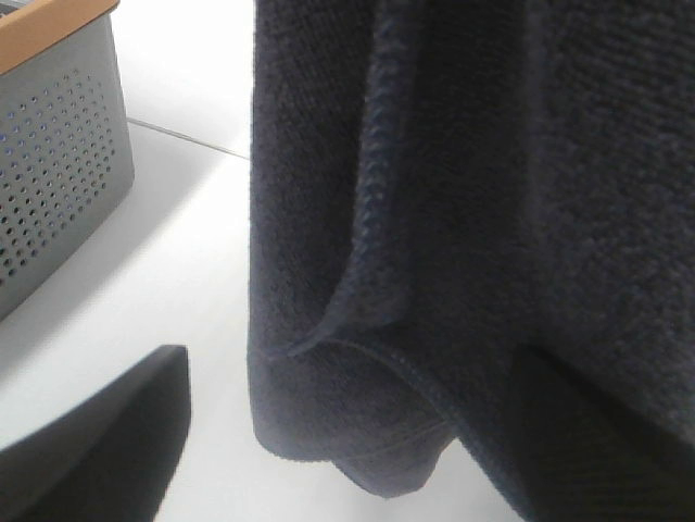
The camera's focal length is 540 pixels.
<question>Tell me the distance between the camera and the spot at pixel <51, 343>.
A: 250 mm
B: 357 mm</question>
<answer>B</answer>
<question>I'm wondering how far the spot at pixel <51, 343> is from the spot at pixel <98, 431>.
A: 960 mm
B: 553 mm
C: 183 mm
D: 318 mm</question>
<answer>D</answer>
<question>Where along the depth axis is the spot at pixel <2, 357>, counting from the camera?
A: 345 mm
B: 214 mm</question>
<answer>A</answer>
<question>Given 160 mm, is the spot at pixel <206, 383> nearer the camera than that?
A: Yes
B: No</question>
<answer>B</answer>
